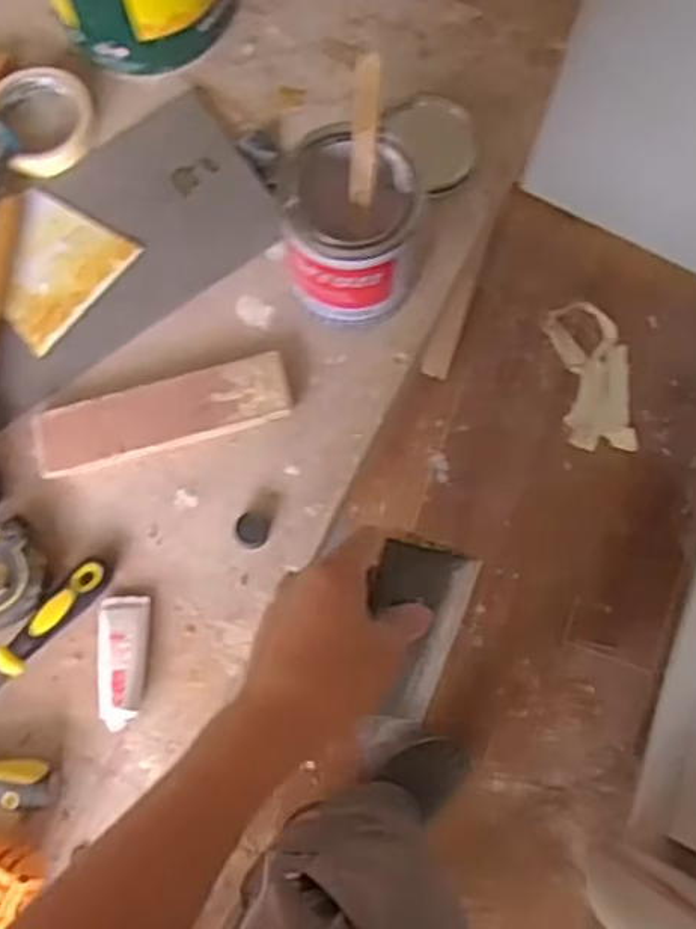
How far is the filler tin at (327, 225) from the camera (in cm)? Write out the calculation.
Opposite edges: (346, 123), (346, 323)
Physical size ≈ 15.5 cm
Size in pixels = 323 − 123 = 200 px
Focal length ≈ 880 px
Depth = focal length × physical size ÷ size in pixels = 880 × 15.5 ÷ 200 = 68.2 cm
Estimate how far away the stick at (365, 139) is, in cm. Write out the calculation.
Opposite edges: (369, 52), (361, 207)
Physical size ≈ 11.0 cm
Size in pixels = √((369 − 361)² + (207 − 52)²) = 155 px
Depth = focal length × physical size ÷ size in pixels = 880 × 11.0 ÷ 155 = 62.5 cm
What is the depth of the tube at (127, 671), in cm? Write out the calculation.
Opposite edges: (126, 594), (118, 731)
Physical size ≈ 10.2 cm
Size in pixels = √((126 − 118)² + (731 − 594)²) = 137 px
Depth = focal length × physical size ÷ size in pixels = 880 × 10.2 ÷ 137 = 65.5 cm
